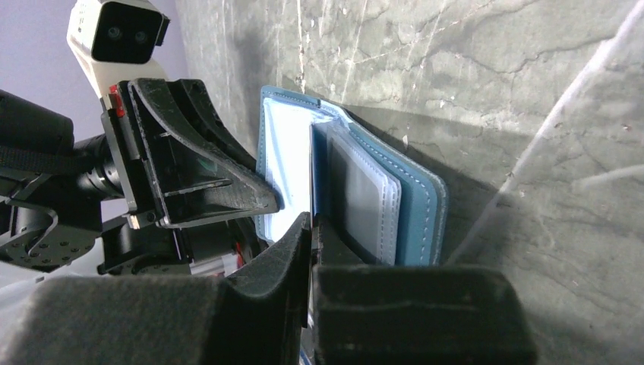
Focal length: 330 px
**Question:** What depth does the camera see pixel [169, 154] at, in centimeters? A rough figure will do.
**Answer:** 22

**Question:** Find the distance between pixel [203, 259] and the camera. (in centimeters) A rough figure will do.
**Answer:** 41

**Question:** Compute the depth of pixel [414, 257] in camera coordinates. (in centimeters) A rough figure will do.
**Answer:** 11

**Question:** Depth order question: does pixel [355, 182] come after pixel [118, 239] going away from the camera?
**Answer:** no

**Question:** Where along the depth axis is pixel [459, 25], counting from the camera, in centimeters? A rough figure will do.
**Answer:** 9

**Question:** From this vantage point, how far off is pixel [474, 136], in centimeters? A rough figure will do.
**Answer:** 9

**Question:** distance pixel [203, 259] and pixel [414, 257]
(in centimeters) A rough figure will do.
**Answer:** 36

